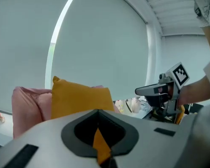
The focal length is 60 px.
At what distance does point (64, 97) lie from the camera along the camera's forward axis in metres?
0.248

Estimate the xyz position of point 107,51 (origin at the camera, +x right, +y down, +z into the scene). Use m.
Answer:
(0.031, -0.375, 0.689)

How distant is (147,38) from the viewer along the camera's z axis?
3.968 ft

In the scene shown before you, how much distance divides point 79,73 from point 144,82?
4.558ft

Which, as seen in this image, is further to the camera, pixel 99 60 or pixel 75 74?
pixel 99 60

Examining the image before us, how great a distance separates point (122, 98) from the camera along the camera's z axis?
1018 millimetres

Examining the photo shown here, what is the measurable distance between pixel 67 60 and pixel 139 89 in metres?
0.574

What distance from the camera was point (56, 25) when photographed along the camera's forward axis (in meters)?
0.330

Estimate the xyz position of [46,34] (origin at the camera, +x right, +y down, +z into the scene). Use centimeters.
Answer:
(-48.0, -41.0, 30.6)

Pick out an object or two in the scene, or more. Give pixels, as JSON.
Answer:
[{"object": "pale window blind", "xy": [100, 34]}]

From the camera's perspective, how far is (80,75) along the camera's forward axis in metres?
0.588

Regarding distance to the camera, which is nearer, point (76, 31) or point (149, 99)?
point (149, 99)

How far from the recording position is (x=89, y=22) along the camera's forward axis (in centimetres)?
49.0

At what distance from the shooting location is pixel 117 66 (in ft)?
2.698

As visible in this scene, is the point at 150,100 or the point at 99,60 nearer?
the point at 150,100

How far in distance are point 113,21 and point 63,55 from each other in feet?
2.644

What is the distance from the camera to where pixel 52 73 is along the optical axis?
43.8 cm

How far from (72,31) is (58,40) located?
6.37 inches
